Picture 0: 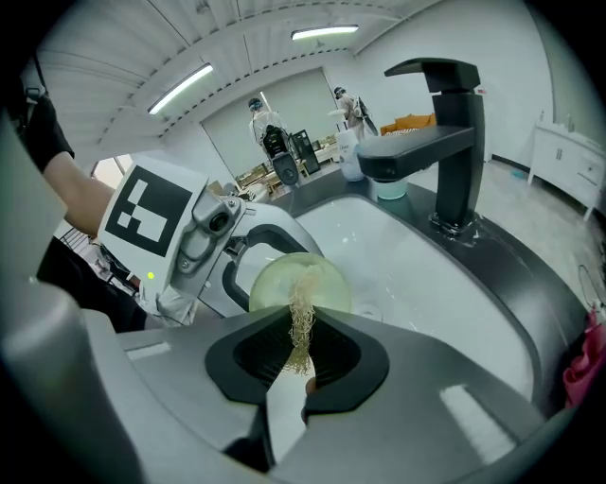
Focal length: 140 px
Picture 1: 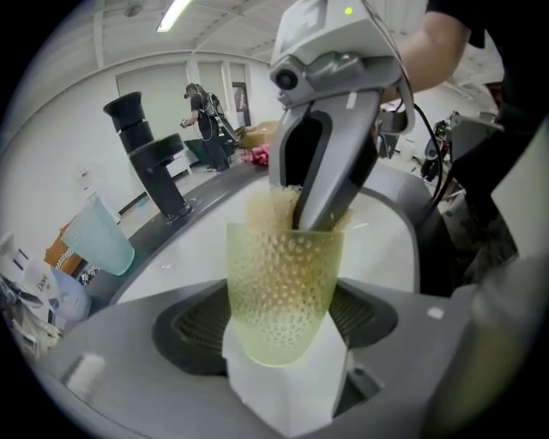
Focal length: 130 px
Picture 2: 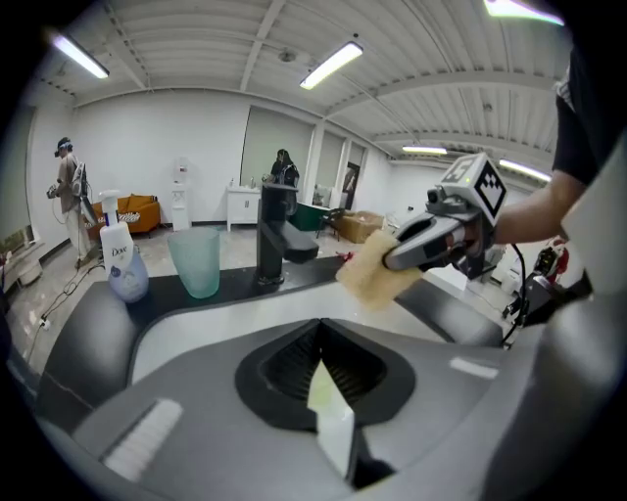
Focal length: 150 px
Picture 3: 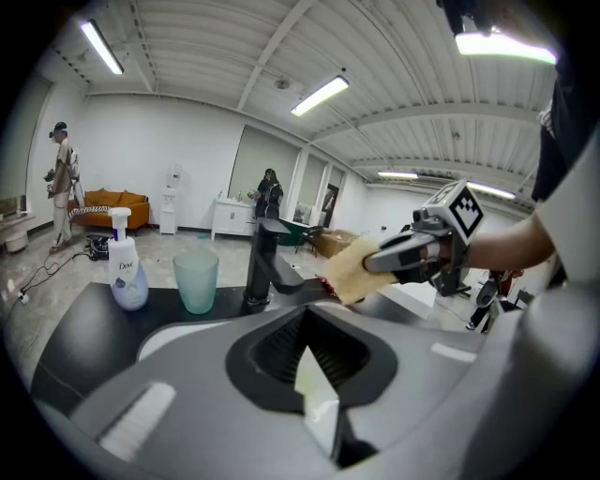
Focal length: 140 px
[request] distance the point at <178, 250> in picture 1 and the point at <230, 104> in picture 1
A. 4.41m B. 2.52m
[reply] A
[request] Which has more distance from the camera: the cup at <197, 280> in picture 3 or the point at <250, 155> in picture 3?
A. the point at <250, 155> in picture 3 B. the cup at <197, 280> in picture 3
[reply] A
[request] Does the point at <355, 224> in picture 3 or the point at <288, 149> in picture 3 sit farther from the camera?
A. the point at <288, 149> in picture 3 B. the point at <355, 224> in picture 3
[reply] B
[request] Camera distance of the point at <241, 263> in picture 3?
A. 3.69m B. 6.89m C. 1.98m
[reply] C
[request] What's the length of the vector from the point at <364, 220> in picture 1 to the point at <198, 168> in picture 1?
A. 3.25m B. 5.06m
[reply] A
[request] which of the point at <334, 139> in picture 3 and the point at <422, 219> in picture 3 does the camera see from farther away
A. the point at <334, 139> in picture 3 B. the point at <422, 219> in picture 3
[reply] A
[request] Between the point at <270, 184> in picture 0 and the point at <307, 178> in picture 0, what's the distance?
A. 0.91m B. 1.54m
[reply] A
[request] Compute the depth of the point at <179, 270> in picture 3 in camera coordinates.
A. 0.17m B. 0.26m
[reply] A
